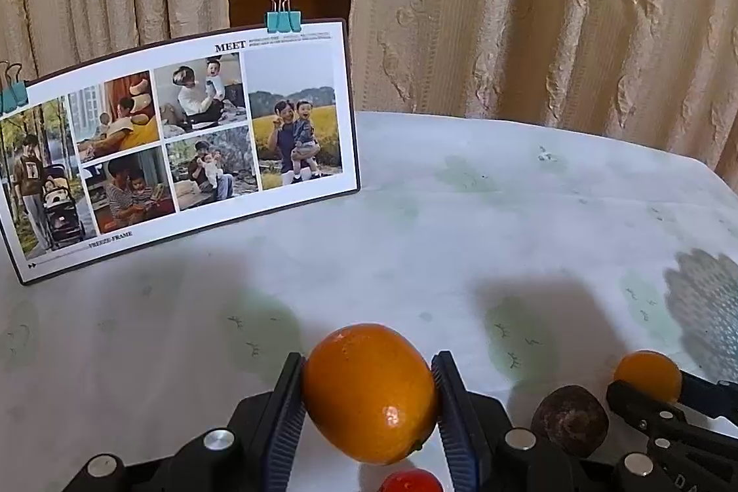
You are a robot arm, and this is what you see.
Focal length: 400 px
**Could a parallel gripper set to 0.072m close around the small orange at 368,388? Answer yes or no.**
Yes.

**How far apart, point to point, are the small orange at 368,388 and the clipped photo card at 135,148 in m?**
0.242m.

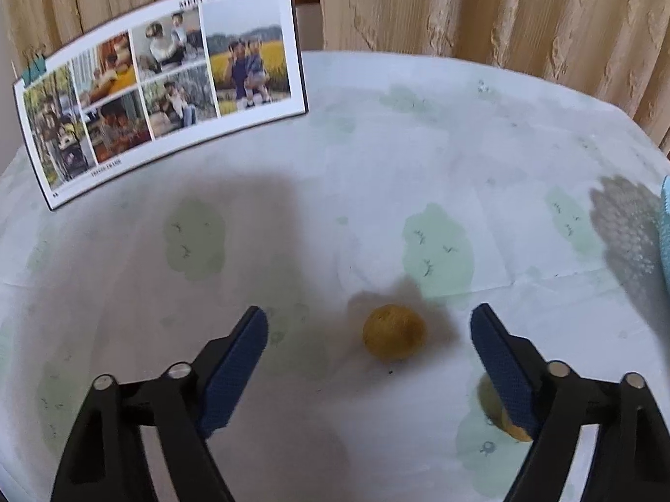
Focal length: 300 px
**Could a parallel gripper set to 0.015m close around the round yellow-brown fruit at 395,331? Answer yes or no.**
No.

